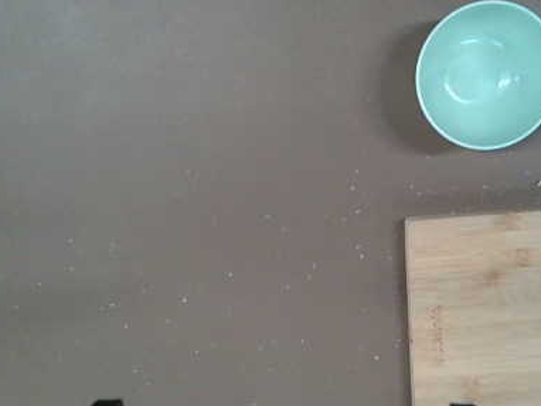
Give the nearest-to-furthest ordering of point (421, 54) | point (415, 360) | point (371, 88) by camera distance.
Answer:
point (421, 54)
point (371, 88)
point (415, 360)

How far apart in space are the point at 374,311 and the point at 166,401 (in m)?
0.241

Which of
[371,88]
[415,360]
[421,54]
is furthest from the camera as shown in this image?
[415,360]

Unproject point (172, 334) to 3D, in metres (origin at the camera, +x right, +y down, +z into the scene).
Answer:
(-0.100, 0.135, 0.571)

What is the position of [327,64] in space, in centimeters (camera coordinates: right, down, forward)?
(5.3, -12.6, 49.9)

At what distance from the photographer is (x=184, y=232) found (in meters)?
0.547

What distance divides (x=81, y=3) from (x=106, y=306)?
0.953 feet

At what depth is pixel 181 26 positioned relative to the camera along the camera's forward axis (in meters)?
0.507

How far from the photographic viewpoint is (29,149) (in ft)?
1.795

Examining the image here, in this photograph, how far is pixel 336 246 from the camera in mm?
532

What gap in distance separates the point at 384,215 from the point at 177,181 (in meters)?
0.201

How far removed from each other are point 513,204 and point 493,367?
16.5cm

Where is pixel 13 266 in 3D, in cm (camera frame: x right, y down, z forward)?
(-25.6, 6.4, 57.5)

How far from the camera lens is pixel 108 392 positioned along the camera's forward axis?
0.594 m

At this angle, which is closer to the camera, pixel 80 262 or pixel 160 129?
pixel 160 129

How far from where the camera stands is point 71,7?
515 mm

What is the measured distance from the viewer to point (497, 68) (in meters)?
0.467

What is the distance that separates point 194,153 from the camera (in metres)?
0.530

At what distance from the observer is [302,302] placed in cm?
54.8

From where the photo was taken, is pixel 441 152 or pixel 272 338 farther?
pixel 272 338

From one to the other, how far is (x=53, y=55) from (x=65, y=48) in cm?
1.4

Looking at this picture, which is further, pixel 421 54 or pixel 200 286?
pixel 200 286

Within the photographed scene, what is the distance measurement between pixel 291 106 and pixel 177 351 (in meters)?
0.276
